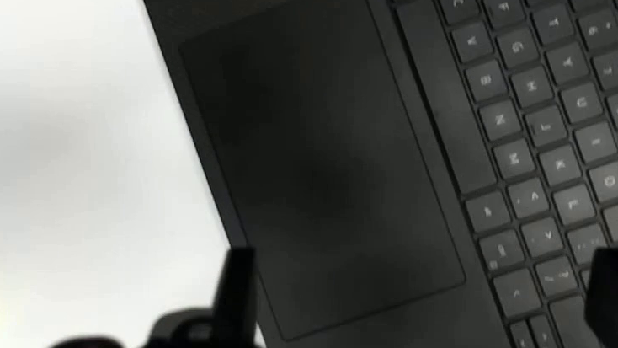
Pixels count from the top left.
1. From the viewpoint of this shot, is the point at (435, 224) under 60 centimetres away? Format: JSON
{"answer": true}
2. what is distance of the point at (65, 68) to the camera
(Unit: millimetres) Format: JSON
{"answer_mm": 299}
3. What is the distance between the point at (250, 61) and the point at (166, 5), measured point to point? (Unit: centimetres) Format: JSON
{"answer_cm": 4.6}
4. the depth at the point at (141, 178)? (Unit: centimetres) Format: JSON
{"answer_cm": 29.5}
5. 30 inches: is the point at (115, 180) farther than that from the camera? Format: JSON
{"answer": false}
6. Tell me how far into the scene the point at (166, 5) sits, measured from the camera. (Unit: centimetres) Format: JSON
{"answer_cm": 28.2}
